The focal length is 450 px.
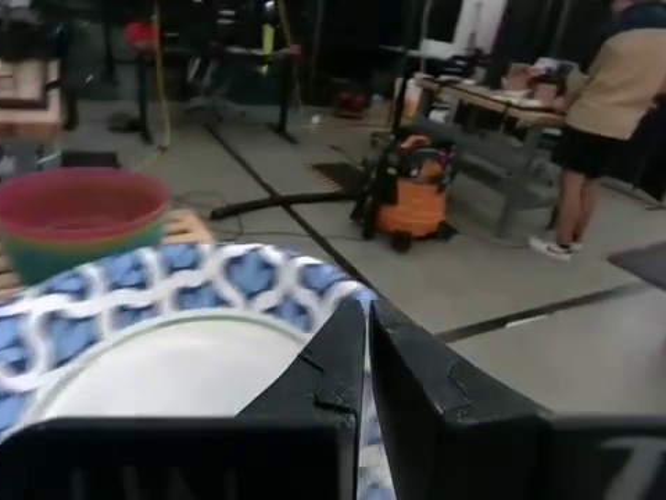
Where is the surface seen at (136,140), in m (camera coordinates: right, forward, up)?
(-1.611, 3.695, 0.895)

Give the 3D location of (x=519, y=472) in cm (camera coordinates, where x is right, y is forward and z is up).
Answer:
(1.7, 4.0, -2.0)

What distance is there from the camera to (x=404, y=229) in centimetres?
266.7

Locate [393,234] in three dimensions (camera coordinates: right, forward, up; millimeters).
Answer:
(355, 2678, 95)

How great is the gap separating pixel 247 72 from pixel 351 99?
1124 mm

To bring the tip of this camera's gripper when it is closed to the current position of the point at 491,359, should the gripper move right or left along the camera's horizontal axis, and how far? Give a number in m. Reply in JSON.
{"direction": "right", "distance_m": 0.655}

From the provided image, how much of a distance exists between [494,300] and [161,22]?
3.13 meters

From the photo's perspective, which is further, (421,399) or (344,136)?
(344,136)

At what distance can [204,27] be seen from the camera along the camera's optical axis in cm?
355.3

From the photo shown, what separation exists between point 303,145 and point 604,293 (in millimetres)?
2720

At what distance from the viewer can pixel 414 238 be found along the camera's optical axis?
2752 millimetres

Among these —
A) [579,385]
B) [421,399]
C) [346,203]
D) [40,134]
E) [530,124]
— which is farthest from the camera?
[346,203]

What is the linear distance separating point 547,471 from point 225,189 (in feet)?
10.19

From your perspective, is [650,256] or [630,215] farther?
[630,215]

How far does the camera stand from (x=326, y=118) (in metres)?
4.97

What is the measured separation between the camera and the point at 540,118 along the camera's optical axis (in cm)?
259.6

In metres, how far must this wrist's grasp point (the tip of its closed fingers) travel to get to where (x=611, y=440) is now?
0.07

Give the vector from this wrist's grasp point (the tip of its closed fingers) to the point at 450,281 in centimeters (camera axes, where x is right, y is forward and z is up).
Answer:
(61.7, 231.9, -14.8)

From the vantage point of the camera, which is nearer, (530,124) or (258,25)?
(530,124)

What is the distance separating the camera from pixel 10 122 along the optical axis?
117.1 cm

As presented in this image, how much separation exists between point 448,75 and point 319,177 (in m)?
1.30

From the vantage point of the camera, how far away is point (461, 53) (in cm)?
359.3

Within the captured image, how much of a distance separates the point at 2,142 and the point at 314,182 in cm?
229.1

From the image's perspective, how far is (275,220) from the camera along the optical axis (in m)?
2.79

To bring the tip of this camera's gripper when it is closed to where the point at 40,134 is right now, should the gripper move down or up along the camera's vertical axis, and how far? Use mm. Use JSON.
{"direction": "up", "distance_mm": 329}

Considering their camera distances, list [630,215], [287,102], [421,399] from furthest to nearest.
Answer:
[287,102]
[630,215]
[421,399]

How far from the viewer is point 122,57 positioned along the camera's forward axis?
364.2 cm
